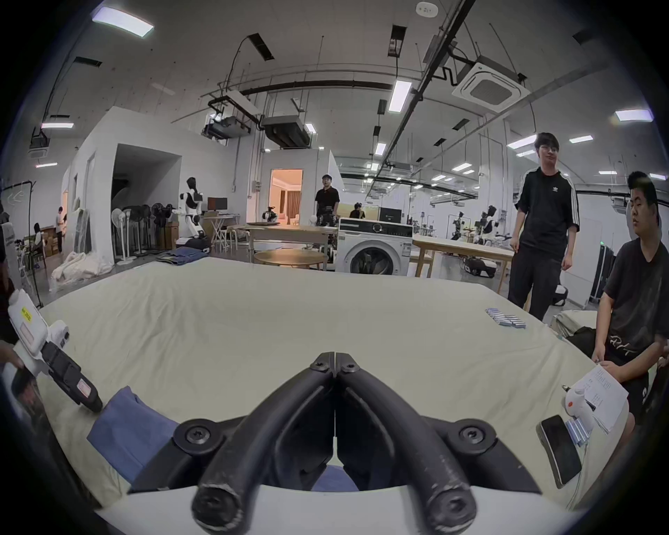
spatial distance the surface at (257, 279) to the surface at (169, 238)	15.2 feet
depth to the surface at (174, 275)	2.3 feet
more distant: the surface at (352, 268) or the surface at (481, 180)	The surface at (481, 180)
